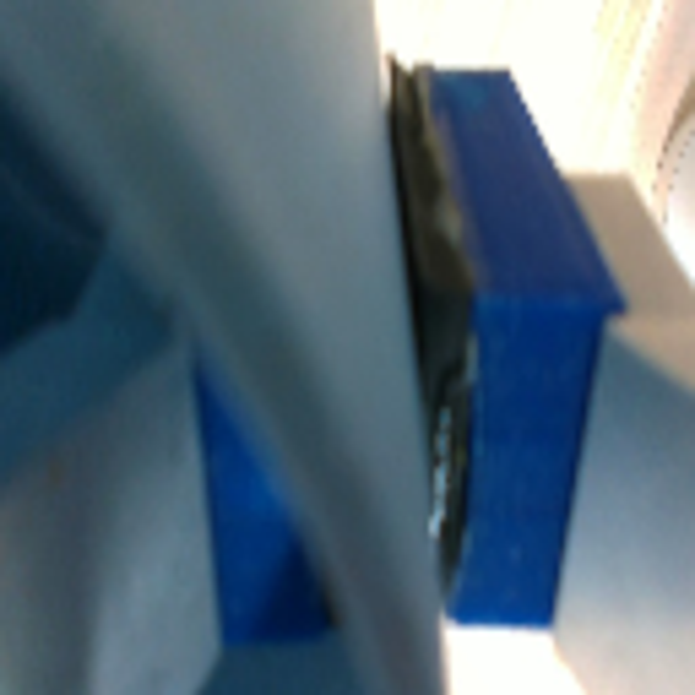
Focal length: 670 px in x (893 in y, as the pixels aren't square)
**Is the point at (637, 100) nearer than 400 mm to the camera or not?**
No

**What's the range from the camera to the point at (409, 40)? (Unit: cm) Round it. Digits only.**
46

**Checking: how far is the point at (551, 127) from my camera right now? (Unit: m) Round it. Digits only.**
0.49

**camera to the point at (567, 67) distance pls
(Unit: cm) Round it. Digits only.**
47

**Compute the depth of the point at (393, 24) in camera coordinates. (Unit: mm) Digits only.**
459

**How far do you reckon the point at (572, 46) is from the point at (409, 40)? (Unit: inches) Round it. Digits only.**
4

